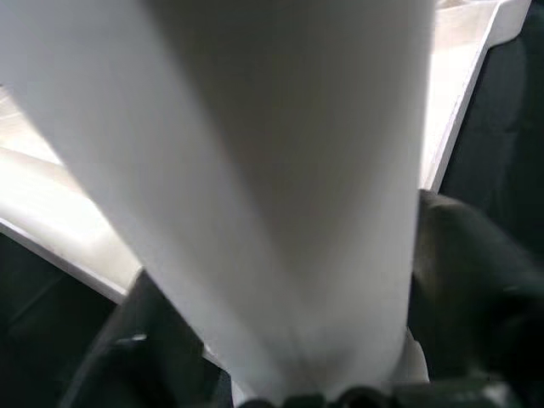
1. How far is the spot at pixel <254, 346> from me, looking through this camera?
About 6.1 cm
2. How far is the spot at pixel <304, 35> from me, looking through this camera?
About 4.2 cm
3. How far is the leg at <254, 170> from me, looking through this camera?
About 4.9 cm
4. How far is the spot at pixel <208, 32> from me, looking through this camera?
About 4.0 cm
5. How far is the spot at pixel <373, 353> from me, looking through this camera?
About 6.6 cm
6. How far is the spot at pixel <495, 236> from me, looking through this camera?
About 6.4 cm
